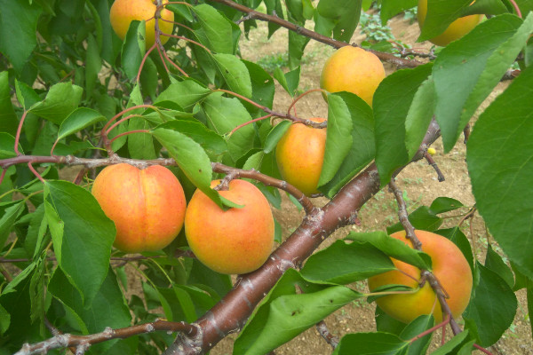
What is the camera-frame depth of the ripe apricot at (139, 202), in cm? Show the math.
Edge pixels: (91, 193), (184, 193)
Actual size across the line of sight ≈ 5.1 cm
Apparent size = 184 - 91 = 93 px
Focal length ≈ 690 px
Depth = focal length · actual size / apparent size = 690 · 5.1 / 93 = 37.8 cm
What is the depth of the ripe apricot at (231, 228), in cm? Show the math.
Edge pixels: (234, 179), (234, 274)
Actual size across the line of sight ≈ 5.3 cm
Apparent size = 274 - 179 = 95 px
Depth = focal length · actual size / apparent size = 690 · 5.3 / 95 = 38.5 cm
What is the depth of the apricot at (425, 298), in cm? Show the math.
Edge pixels: (367, 279), (472, 278)
Actual size across the line of sight ≈ 5.9 cm
Apparent size = √((472 - 367)² + (279 - 278)²) = 105 px
Depth = focal length · actual size / apparent size = 690 · 5.9 / 105 = 38.8 cm
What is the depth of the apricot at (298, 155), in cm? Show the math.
Edge pixels: (303, 123), (303, 193)
Actual size across the line of sight ≈ 4.5 cm
Apparent size = 193 - 123 = 70 px
Depth = focal length · actual size / apparent size = 690 · 4.5 / 70 = 44.4 cm
